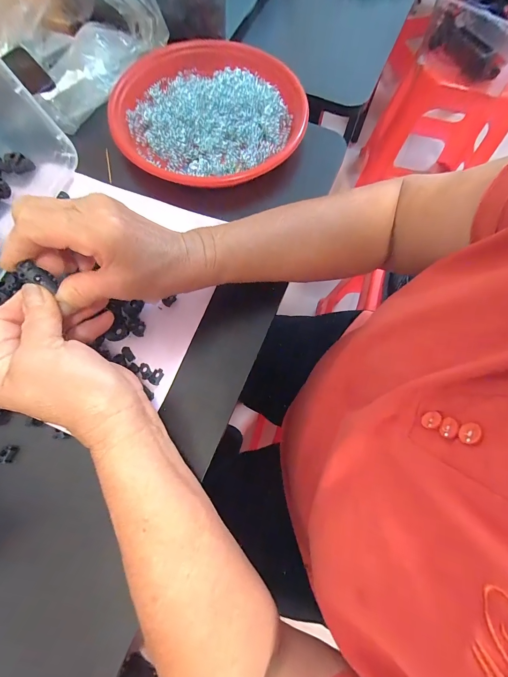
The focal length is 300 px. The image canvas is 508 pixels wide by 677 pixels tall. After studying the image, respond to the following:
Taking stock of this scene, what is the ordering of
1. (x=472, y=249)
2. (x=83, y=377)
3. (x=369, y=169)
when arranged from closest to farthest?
(x=83, y=377)
(x=472, y=249)
(x=369, y=169)

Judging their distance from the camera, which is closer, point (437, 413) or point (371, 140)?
point (437, 413)

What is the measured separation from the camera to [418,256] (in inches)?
11.16

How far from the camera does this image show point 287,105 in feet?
1.259

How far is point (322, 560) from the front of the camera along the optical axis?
22.2cm

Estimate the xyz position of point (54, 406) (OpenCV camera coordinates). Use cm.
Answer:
(-12.1, 4.1, 17.9)

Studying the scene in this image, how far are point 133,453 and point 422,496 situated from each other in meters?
0.177

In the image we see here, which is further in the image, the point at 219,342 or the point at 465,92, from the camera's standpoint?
the point at 465,92

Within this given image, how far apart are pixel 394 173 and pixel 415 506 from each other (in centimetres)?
162.7

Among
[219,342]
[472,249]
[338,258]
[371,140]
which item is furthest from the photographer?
[371,140]

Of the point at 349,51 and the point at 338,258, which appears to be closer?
the point at 338,258

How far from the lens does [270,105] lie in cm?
36.8

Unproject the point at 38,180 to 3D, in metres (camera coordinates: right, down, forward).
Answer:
(-0.248, -0.182, 0.340)

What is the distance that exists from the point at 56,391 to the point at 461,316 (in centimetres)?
25.7

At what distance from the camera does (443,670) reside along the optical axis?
0.129 metres

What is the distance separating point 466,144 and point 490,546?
5.352 ft

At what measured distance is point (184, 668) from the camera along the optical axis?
0.600 feet

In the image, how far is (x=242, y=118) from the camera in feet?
1.175

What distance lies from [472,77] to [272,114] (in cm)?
91.9

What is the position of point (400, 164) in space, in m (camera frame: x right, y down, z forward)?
(0.630, -0.749, 1.273)

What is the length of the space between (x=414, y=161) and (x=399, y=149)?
100mm

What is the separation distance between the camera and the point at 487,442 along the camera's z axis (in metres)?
0.157

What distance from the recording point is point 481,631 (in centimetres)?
12.5
